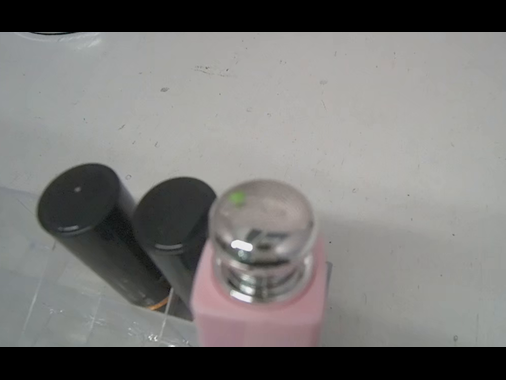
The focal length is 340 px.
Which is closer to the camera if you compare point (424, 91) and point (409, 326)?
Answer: It looks like point (409, 326) is nearer.
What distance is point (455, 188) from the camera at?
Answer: It's roughly 8.0 inches from the lens.
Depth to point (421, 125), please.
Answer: Around 9.3 inches.
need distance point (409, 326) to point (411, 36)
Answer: Best guess: 9.5 inches.
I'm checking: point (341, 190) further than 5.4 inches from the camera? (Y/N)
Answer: Y
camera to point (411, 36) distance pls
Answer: Estimated at 11.7 inches.
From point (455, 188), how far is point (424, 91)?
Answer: About 3.4 inches apart.
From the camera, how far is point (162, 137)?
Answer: Around 9.8 inches.
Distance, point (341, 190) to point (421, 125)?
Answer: Roughly 3.2 inches in a straight line.
